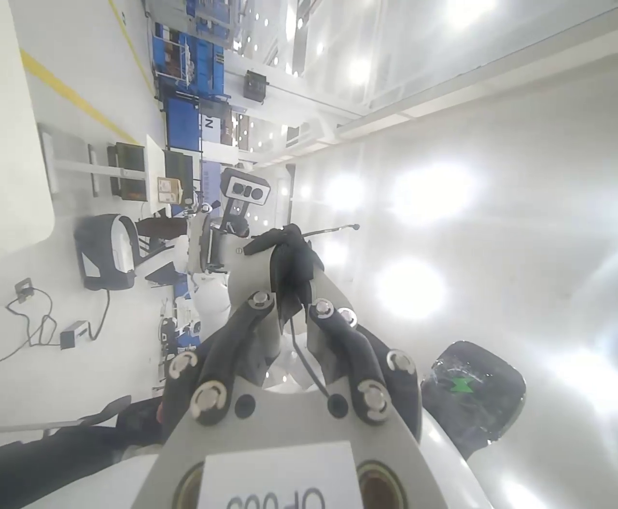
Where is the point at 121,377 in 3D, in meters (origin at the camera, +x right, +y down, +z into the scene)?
(-2.081, 1.478, 2.551)

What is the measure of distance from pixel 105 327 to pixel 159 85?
5.152 meters

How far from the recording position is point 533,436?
3318mm

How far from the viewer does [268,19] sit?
4.791 m

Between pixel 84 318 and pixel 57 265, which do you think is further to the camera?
pixel 84 318

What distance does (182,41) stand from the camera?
4192mm

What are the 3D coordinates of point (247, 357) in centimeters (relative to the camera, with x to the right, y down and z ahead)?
(-1.8, 3.9, 8.0)

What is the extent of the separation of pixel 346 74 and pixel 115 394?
23.052 feet

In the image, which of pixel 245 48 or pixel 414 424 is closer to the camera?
pixel 414 424

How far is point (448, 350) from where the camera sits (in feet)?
1.802

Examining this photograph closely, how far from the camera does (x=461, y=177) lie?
3.844 meters

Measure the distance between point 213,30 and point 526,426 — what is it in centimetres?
864.0

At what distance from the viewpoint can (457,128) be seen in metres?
3.920

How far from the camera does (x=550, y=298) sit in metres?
3.136

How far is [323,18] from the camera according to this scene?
4.755 metres

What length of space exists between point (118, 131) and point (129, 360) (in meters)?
2.918

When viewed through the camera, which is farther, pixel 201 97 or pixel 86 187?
pixel 201 97
